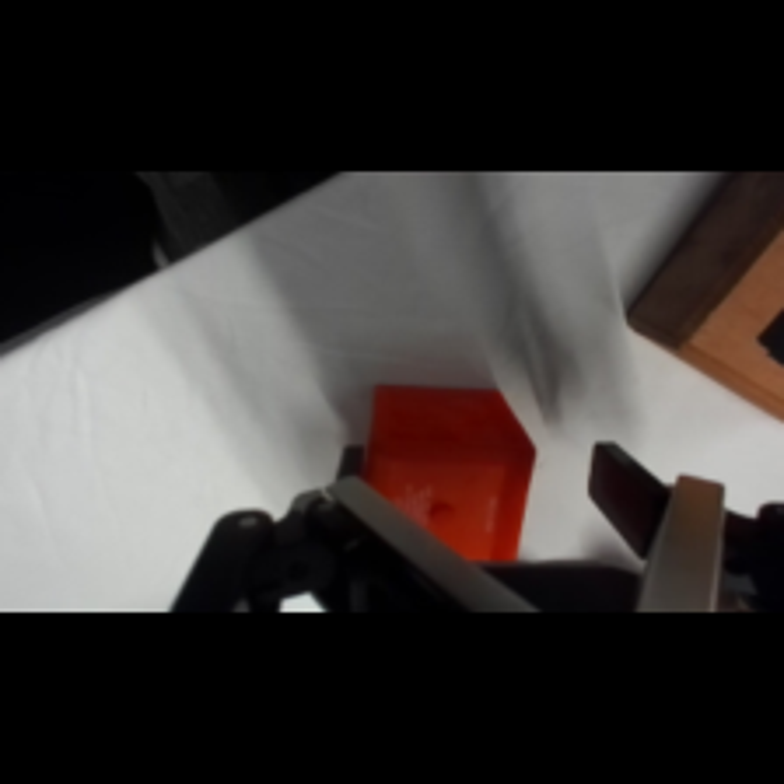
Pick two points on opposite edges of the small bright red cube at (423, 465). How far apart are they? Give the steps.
Real span ≈ 5.6 cm
Edge pixels: (364, 457), (530, 482)
Span in pixels = sqrt((530 - 364)^2 + (482 - 457)^2) = 168 px
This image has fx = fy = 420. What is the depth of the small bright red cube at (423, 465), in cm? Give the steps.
Distance from the camera = focal length * real span / span in pixels = 420 * 5.6 / 168 = 14.0 cm
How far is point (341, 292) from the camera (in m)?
0.170
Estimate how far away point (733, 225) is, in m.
0.145
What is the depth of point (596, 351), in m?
0.177
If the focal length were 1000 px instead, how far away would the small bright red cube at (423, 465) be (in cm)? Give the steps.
Distance from the camera = focal length * real span / span in pixels = 1000 * 5.6 / 168 = 33.3 cm
